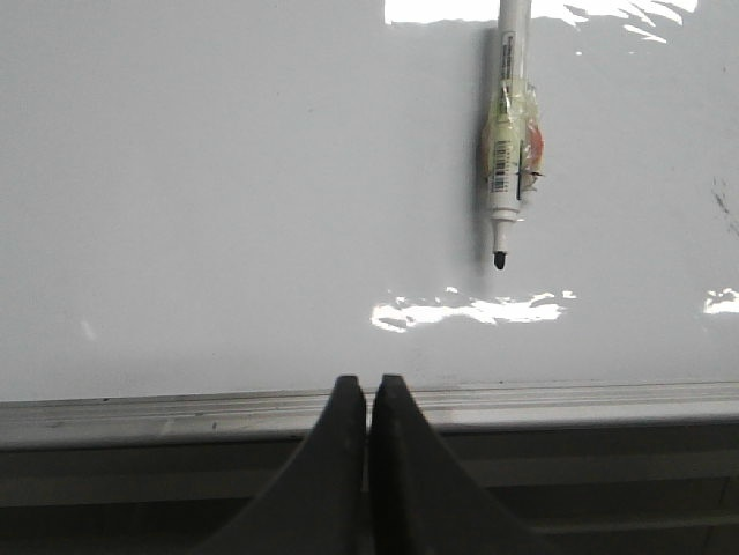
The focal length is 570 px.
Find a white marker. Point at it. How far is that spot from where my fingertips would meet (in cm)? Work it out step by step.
Where the fingertips would meet: pixel (368, 416), depth: about 11.6 cm
White marker: pixel (506, 121), depth: about 25.7 cm
Ahead = object depth - fingertip depth = 25.7 - 11.6 = 14.1 cm
Right of the fingertips: about 6.2 cm
Down from the fingertips: about -9.2 cm
Total distance = sqrt(ahead^2 + right^2 + down^2) = sqrt(14.1^2 + 6.2^2 + (-9.2)^2) = 17.9 cm
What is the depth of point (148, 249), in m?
0.269
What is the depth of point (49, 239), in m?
0.268
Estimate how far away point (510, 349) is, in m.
0.270
